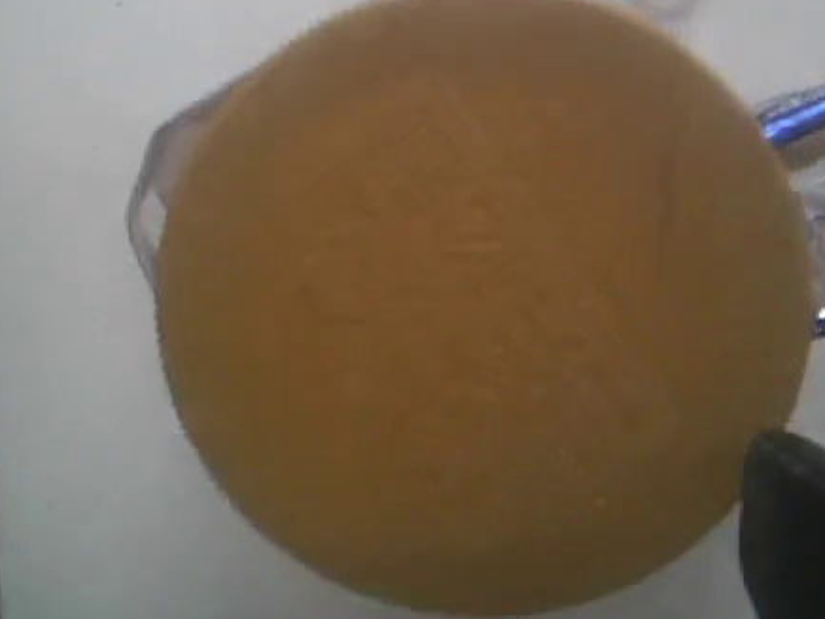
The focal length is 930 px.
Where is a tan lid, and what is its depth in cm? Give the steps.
Position in the image: (487, 282)
Edge pixels: (313, 564), (652, 29)
Size in pixels = √((652 − 313)² + (564 − 29)²) = 633 px
Physical size ≈ 9.3 cm
Distance = focal length × physical size / size in pixels = 930 × 9.3 / 633 = 13.7 cm
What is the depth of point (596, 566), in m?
0.140
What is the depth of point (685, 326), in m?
0.135
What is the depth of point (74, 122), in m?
0.282
